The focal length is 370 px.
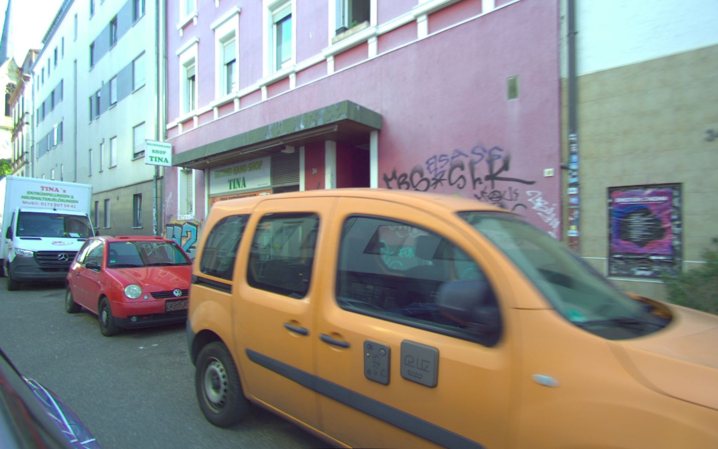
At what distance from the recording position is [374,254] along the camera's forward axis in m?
3.91

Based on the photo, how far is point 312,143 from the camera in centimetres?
819

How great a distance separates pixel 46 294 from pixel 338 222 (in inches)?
406

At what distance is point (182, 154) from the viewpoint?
1041cm

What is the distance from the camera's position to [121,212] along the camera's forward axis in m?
16.9

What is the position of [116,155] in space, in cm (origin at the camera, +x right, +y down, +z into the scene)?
(-1114, -308, 1757)

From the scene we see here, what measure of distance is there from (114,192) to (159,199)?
17.7 ft

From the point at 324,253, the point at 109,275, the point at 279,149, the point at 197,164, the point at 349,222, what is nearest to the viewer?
the point at 349,222

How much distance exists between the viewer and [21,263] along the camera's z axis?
30.6 ft

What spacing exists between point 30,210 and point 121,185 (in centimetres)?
672

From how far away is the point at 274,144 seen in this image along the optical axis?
821 cm

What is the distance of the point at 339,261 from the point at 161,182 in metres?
12.0

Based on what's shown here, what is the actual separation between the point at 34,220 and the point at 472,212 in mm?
13923

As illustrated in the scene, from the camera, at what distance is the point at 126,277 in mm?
5496

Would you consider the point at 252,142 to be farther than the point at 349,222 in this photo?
Yes

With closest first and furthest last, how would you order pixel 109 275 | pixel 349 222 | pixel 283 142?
pixel 349 222, pixel 109 275, pixel 283 142

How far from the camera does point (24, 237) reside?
389 inches

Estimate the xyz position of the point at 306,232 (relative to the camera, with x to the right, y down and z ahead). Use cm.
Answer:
(-30, 6, 240)

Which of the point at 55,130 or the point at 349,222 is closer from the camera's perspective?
the point at 349,222

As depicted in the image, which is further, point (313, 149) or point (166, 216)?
point (166, 216)

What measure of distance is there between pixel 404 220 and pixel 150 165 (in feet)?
50.8

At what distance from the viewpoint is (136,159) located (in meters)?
16.2

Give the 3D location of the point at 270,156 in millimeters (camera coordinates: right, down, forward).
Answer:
(-2048, -1622, 9273)
